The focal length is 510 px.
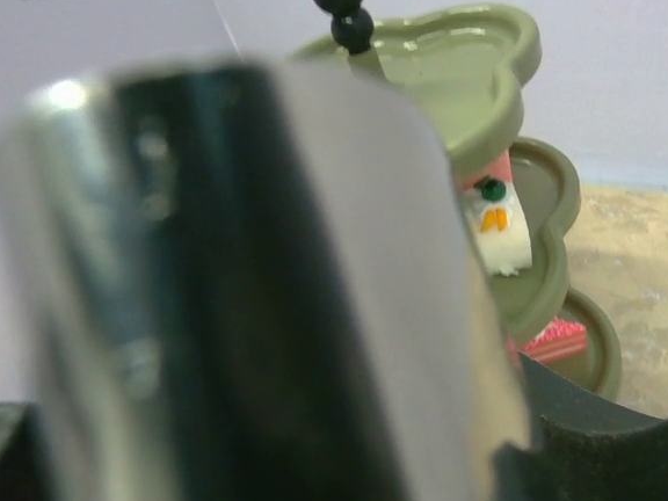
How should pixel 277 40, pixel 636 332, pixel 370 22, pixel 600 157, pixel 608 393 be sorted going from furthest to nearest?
pixel 277 40 → pixel 600 157 → pixel 636 332 → pixel 608 393 → pixel 370 22

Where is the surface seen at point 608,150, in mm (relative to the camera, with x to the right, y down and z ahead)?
(304, -112, 531)

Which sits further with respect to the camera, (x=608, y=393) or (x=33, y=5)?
(x=33, y=5)

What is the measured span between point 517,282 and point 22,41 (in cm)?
57.8

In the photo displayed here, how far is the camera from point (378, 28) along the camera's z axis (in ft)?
1.17

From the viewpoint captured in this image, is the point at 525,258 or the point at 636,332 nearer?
the point at 525,258

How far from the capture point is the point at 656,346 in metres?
0.37

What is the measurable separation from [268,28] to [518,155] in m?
0.47

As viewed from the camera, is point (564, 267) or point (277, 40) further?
point (277, 40)

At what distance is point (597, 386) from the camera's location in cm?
36.6

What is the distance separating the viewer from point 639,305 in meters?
0.41

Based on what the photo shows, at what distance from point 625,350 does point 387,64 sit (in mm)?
290

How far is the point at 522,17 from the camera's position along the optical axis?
0.948 feet

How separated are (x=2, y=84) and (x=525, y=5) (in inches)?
21.60

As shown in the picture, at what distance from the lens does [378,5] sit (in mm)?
590

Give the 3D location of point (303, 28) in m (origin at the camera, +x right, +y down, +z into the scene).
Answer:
(-0.039, -0.293, 0.680)

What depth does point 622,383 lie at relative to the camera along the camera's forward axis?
36.4 centimetres

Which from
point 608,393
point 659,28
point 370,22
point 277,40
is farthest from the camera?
point 277,40

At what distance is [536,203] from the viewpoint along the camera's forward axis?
33.9 cm

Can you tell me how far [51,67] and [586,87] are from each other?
0.59 meters

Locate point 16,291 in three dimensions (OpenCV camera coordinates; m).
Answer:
(-0.362, 0.048, 0.613)

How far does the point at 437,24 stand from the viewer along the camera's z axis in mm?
334

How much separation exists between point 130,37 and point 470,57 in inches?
20.22
